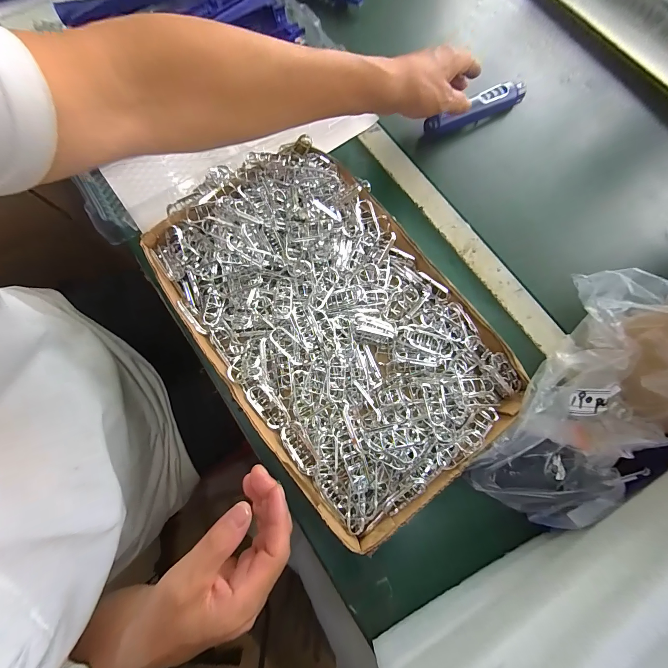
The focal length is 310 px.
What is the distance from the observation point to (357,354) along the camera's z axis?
346 millimetres

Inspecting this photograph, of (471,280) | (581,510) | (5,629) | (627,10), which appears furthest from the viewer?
(627,10)

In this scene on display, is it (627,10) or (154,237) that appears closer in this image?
(154,237)

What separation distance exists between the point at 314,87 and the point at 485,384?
35.4cm

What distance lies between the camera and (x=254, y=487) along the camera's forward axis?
10.40 inches

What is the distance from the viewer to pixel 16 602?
0.22 metres

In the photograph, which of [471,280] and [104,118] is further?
[471,280]

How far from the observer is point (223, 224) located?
36.0cm

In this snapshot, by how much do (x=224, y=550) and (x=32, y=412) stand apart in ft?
0.78

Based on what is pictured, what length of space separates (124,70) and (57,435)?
325 millimetres

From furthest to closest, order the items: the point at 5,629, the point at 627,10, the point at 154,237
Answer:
the point at 627,10, the point at 154,237, the point at 5,629

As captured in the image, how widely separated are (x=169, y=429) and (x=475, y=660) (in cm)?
42.9

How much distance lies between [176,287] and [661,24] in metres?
0.87

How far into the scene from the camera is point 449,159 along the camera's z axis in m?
0.49

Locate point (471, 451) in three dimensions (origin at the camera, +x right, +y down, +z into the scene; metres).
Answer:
(0.139, 0.119, 0.310)

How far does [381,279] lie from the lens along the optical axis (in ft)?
1.21

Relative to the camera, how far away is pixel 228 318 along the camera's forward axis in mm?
358

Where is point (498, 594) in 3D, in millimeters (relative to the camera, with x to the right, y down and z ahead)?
(147, 232, 274)

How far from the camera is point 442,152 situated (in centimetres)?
48.1

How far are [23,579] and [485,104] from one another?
2.388 feet

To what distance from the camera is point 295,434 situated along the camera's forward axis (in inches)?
12.88

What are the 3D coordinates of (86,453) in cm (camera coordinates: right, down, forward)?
(-25.4, 12.3, 31.6)

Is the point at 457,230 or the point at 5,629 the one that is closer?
the point at 5,629
